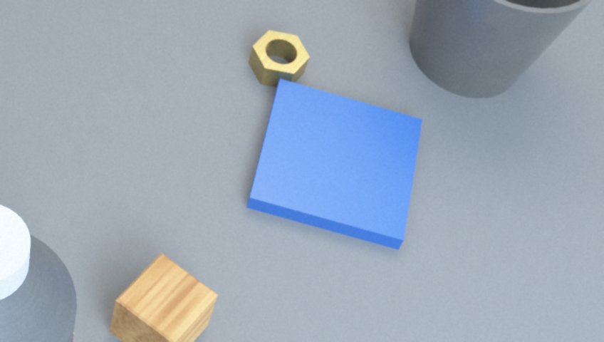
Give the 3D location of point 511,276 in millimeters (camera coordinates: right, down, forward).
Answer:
(102, 51, 589)

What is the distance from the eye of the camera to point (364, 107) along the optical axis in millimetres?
617

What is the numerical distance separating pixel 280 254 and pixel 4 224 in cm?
19.7

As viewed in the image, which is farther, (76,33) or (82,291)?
(76,33)

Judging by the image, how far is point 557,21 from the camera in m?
0.587

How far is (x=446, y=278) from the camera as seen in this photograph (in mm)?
580

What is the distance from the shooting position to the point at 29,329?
403 millimetres

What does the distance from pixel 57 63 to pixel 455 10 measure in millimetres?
198

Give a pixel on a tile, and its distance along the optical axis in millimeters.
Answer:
(337, 164), 593 millimeters

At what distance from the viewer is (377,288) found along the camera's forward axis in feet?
1.864

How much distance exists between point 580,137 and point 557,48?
0.203 feet

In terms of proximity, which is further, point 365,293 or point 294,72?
point 294,72

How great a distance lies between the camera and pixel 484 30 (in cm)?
59.4

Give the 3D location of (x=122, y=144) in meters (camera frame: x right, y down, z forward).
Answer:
(-0.086, -0.012, 0.583)

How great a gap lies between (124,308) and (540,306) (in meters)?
0.204

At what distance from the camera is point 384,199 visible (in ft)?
1.927

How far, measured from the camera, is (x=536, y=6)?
655mm

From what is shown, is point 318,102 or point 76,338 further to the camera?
point 318,102
